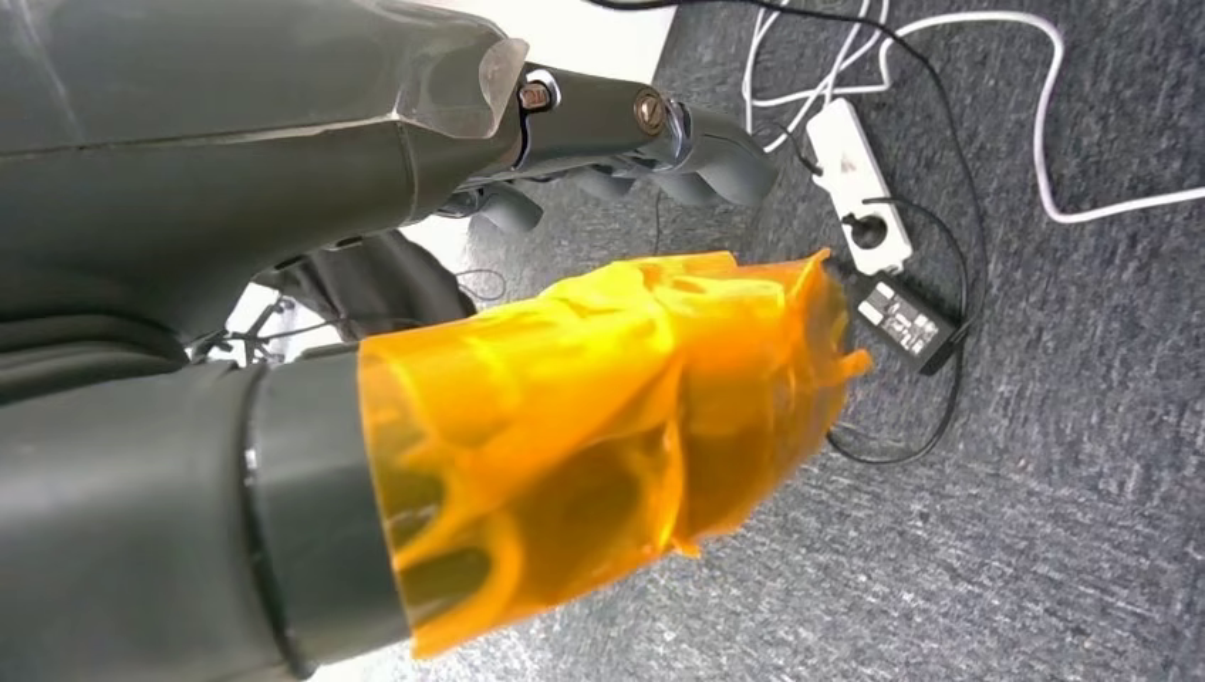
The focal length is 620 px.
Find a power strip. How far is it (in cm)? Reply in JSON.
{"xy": [851, 181], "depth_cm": 63.7}
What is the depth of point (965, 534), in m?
0.512
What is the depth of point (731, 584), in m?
0.679
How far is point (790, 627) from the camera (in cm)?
61.3
